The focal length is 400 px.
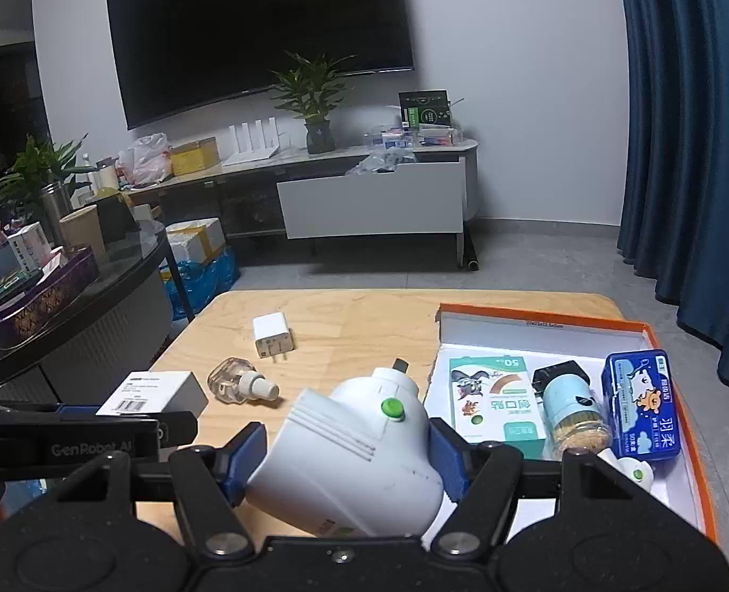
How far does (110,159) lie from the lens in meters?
1.50

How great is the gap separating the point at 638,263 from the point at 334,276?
1.17 m

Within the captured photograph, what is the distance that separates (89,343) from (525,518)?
665 mm

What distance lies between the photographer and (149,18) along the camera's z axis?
1.28 m

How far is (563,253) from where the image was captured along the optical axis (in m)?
1.46

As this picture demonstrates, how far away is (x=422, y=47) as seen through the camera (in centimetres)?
134.3

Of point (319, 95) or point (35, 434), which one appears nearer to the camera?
point (35, 434)

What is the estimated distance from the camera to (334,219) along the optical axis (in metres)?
1.28

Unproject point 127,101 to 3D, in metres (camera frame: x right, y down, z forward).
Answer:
(-1.119, -0.978, 1.516)

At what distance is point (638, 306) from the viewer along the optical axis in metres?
1.10

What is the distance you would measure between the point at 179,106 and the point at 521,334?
1.75 m

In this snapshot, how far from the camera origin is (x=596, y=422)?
0.777ft

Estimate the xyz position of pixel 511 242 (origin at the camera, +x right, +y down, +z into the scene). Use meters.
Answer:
(0.613, -0.229, 1.578)

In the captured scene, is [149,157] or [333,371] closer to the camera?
[333,371]

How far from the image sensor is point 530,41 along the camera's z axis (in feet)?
4.03

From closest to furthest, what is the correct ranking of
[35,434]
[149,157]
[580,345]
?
1. [35,434]
2. [580,345]
3. [149,157]

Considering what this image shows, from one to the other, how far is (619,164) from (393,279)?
1120mm

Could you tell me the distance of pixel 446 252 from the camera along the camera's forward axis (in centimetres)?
153.3

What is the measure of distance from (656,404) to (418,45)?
5.056 feet

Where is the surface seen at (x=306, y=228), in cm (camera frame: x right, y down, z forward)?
(-19.1, -22.8, 130.8)

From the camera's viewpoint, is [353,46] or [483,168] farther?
[483,168]

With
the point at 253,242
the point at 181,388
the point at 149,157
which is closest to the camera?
the point at 181,388

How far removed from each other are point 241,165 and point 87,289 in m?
1.06
